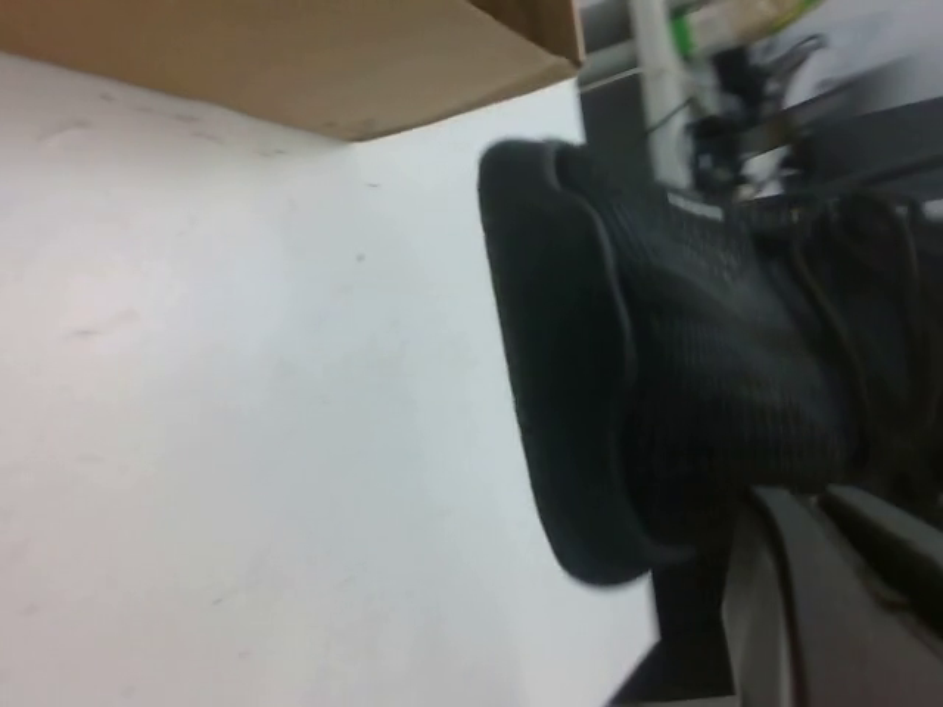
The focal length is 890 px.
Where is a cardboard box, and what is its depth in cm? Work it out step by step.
Pixel: (369, 67)
Endpoints: (81, 70), (575, 70)
Apparent size = 575 - 81 = 494 px
Actual size: about 20.1 cm
Distance = focal length * actual size / apparent size = 890 * 20.1 / 494 = 36.2 cm
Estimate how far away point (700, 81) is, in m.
1.47
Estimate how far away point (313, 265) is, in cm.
41.8
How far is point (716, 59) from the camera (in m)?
1.49
